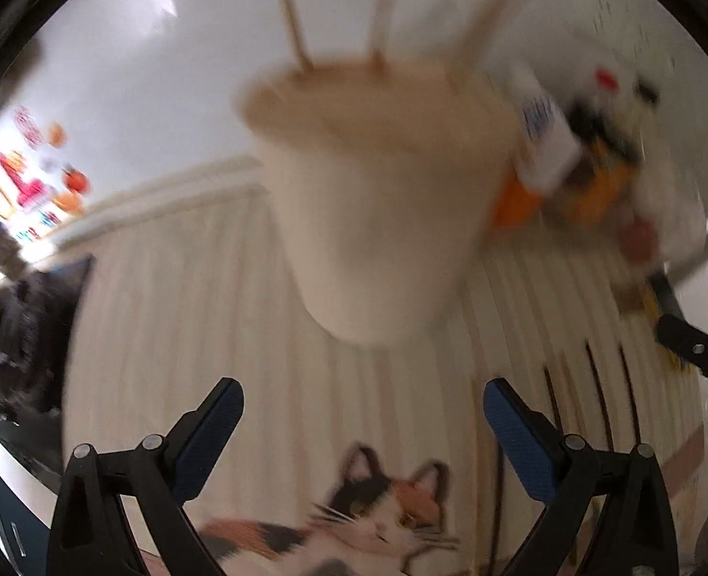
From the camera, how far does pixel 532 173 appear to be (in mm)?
196

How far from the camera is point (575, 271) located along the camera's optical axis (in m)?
0.28

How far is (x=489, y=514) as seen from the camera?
17.8 cm

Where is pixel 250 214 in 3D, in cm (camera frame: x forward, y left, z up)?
(33.9, 12.9, 9.0)

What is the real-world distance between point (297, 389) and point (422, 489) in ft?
0.46

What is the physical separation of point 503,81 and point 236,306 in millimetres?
339

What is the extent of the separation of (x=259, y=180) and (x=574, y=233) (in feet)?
1.40

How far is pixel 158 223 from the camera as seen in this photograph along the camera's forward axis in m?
0.35

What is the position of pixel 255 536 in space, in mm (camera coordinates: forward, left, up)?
(178, 90, -218)

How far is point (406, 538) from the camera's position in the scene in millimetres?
174

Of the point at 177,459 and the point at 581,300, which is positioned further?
the point at 581,300

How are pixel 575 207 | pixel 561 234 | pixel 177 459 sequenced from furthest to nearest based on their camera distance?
pixel 561 234
pixel 575 207
pixel 177 459

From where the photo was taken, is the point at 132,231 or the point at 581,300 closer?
the point at 581,300

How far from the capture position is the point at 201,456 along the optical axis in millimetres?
67

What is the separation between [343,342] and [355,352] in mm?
15

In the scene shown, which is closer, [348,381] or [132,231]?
[348,381]

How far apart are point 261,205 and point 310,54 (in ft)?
0.63

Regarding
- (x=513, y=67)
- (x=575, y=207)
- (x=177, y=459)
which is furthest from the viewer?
(x=575, y=207)

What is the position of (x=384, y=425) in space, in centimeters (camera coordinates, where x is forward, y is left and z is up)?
(22.6, -2.5, -11.5)

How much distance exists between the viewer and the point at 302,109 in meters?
0.11

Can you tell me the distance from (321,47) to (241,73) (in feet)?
0.28

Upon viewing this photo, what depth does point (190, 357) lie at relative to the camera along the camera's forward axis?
259mm

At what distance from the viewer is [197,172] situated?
33.1cm
